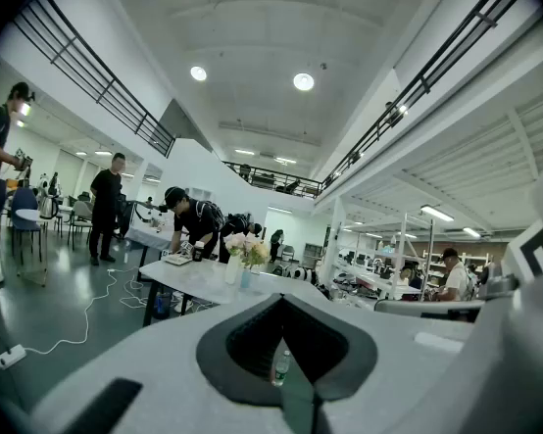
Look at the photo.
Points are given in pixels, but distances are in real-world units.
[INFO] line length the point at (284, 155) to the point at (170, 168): 5.64 m
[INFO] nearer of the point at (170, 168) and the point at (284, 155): The point at (170, 168)
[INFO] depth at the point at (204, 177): 4.30 m
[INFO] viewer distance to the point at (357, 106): 3.22 m
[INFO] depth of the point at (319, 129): 5.63 m
